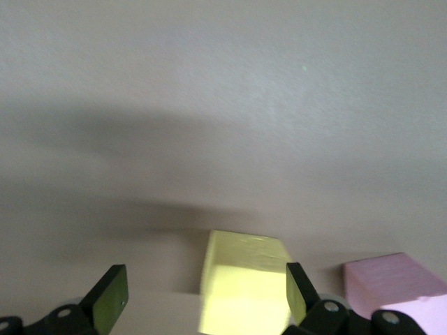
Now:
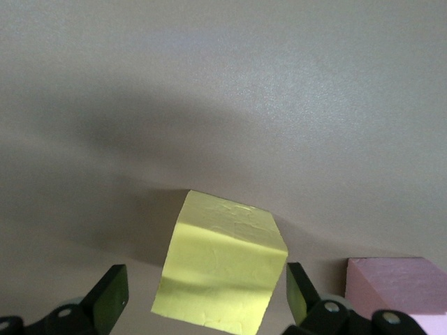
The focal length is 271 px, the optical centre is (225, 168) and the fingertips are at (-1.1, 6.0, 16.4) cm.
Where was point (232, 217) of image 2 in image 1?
[251, 250]
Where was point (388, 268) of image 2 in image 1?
[376, 266]
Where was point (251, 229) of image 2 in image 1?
[267, 259]
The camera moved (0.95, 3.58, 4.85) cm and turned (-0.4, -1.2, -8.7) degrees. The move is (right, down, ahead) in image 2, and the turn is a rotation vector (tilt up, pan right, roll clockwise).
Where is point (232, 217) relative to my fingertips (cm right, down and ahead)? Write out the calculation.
Match in image 1: (251, 250)
Lens distortion: small
Corrected for the turn = (251, 250) rotated by (0.4, 1.2, 8.7) degrees = (244, 252)
Shift in y = 252 - 217 = 35 px
Pixels from centre = 252 - 168 = 84 px
Depth = (focal length * move down - pixels from centre * move ahead) / shift = (271 * 3.58 - 84 * 4.85) / 35 = (970.18 - 407.4) / 35 = 562.78 / 35 = 16.1 cm
Right of the camera = (x - centre x) * depth / focal length = (232 - 225) * 16.1 / 271 = 0.4 cm
Down from the camera = (y - centre y) * depth / focal length = (217 - 168) * 16.1 / 271 = 2.9 cm
From the fingertips = (right, down, depth) - fingertips = (0.4, 2.9, 16.1) - (-1.1, 6.0, 16.4) = (1.5, -3.1, -0.3) cm
Between the fingers? no
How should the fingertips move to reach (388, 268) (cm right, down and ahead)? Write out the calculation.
Match in image 1: (376, 266)
Lens distortion: small
Corrected for the turn = (376, 266) rotated by (0.4, 1.2, 8.7) degrees = (366, 287)
Shift in x = 366 - 388 = -22 px
Pixels from centre = 366 - 225 = 141 px
Depth = (focal length * move right - pixels from centre * move ahead) / shift = (271 * 0.95 - 141 * 4.85) / (-22) = (257.45 - 683.85) / (-22) = -426.4 / (-22) = 19.4 cm
Right of the camera = (x - centre x) * depth / focal length = (388 - 225) * 19.4 / 271 = 11.7 cm
Down from the camera = (y - centre y) * depth / focal length = (268 - 168) * 19.4 / 271 = 7.2 cm
From the fingertips = (right, down, depth) - fingertips = (11.7, 7.2, 19.4) - (-1.1, 6.0, 16.4) = (12.8, 1.2, 3.0) cm
Between the fingers? no
